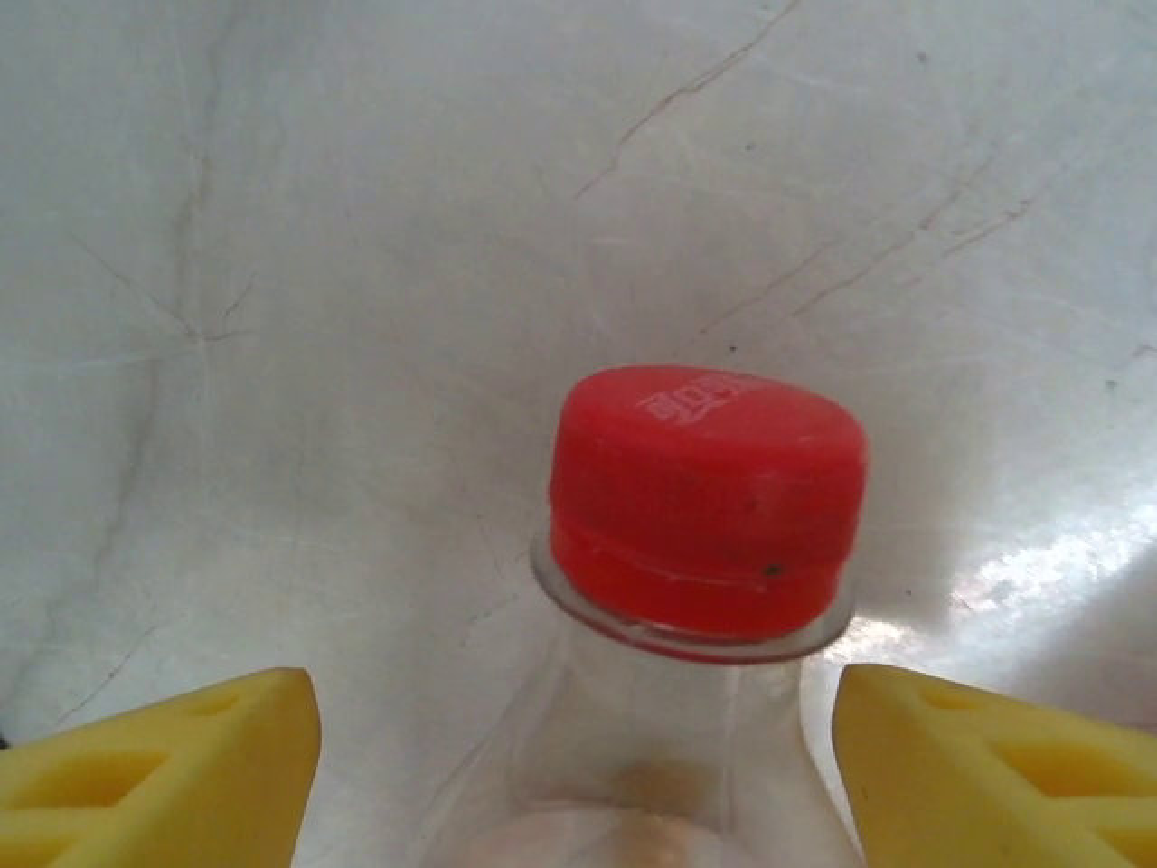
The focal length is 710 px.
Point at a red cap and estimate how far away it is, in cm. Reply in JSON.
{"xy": [709, 487], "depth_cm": 6.8}
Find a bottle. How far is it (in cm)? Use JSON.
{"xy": [693, 550], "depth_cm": 7.0}
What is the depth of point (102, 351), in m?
0.12
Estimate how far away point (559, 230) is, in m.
0.10
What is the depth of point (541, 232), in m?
0.10
